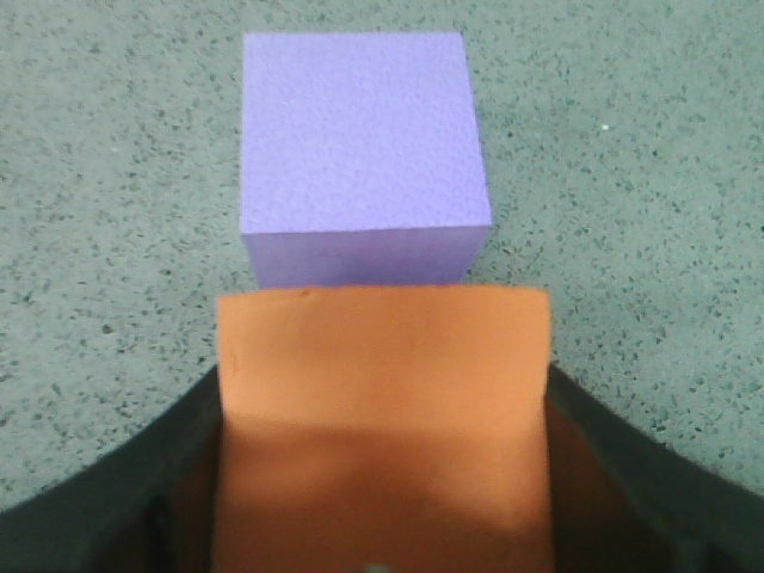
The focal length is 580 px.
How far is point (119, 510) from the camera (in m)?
0.067
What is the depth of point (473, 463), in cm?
9.3
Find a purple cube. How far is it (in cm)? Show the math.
Pixel: (364, 176)
Endpoints: (241, 160), (481, 159)
Size in pixels = √((481 - 241)² + (160 - 159)²) = 240 px
Physical size ≈ 6.0 cm
Depth = focal length × physical size / size in pixels = 580 × 6.0 / 240 = 14.5 cm
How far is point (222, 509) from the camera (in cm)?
9.1
